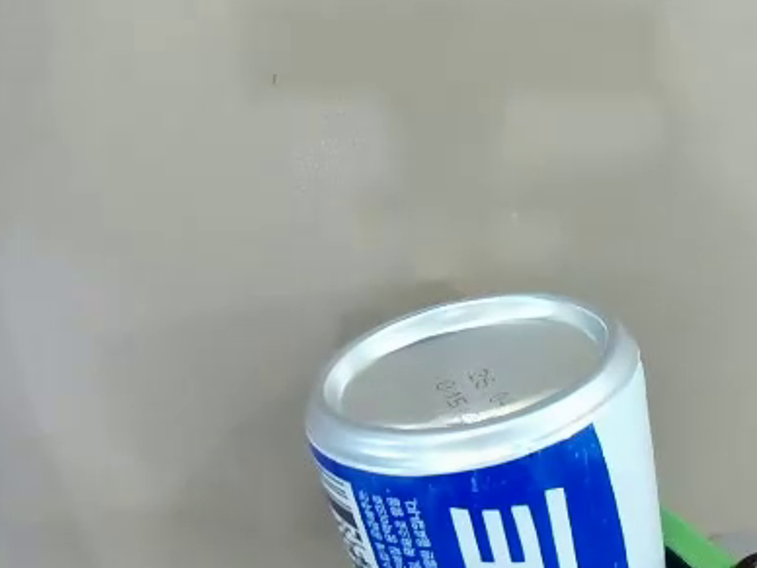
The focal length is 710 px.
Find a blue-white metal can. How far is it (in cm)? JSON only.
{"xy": [480, 434], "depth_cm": 8.6}
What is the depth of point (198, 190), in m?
0.125
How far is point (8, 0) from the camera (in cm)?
11.0
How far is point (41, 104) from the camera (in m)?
0.117
